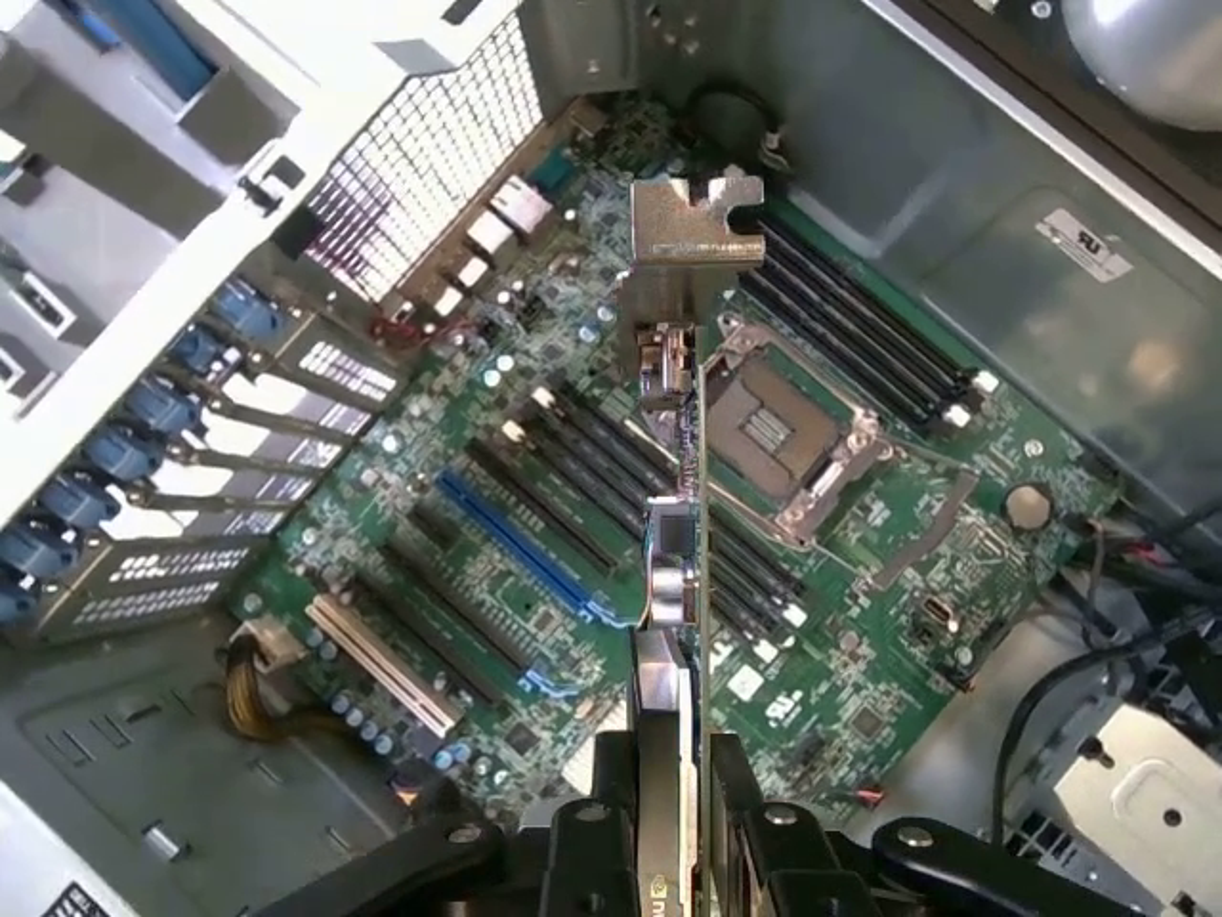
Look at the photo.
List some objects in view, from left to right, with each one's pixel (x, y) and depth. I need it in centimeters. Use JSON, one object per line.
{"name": "green motherboard", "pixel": [487, 526], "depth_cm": 34.5}
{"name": "black cable", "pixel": [770, 115], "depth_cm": 31.2}
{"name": "black cable", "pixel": [1026, 707], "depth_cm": 29.1}
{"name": "black cable", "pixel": [1142, 575], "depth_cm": 33.3}
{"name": "black cable", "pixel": [1169, 532], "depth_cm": 29.8}
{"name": "black cable", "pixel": [1203, 566], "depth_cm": 33.6}

